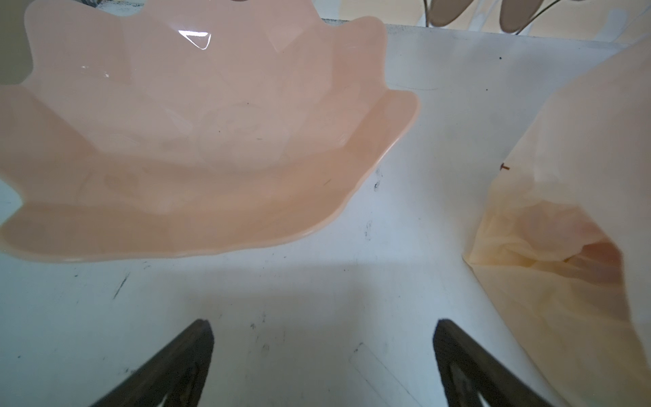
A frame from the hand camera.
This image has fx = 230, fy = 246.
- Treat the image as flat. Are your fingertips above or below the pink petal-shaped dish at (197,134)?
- The fingertips appear below the pink petal-shaped dish at (197,134) in the image.
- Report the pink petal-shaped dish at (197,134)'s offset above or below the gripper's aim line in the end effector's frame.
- Go 5.0 cm up.
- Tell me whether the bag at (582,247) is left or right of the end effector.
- Pretty sure it's right.
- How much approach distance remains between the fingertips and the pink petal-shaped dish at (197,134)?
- 13.0 cm or so.
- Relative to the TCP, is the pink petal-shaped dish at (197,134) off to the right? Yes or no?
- No
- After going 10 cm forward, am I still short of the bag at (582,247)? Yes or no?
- No
